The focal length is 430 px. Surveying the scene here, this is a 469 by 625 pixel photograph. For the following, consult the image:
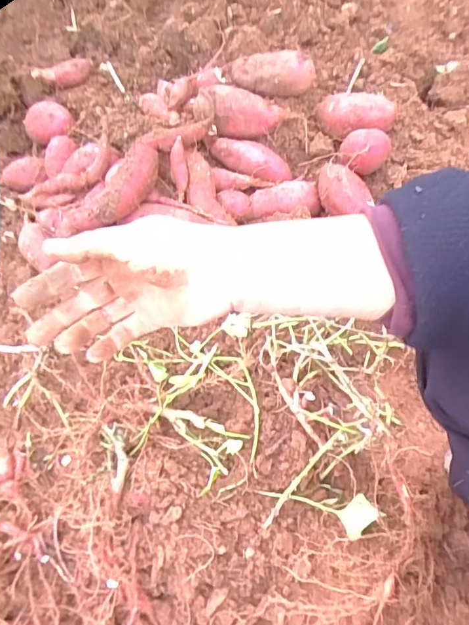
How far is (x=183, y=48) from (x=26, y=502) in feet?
2.889

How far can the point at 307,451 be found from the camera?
59.3cm

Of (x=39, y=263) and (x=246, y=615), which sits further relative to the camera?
(x=39, y=263)

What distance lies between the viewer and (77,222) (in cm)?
66.7

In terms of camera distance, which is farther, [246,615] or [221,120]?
[221,120]

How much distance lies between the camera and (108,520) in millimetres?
538

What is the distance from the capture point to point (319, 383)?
0.647 m

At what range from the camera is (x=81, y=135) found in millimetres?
866

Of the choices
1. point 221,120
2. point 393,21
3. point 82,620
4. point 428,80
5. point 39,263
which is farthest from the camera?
point 393,21

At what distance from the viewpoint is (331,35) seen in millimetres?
909

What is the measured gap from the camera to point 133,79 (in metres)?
0.955

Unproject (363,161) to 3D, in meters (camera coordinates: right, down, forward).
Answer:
(0.217, -0.254, 0.737)

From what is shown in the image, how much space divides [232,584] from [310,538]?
0.383 ft

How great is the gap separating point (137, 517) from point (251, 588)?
0.173m

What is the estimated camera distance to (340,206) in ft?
2.451

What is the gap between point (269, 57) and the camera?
0.782 metres

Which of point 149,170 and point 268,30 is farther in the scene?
point 268,30

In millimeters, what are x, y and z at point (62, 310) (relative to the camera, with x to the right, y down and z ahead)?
(-123, -1, 310)

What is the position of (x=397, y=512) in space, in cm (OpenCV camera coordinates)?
(19.8, 24.2, 52.5)

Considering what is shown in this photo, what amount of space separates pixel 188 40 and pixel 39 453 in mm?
822

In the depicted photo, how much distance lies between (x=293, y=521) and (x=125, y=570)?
0.222 meters

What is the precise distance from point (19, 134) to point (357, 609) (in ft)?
3.346

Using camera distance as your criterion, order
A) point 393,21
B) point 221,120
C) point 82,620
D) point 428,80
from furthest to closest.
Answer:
point 393,21 > point 428,80 > point 221,120 > point 82,620
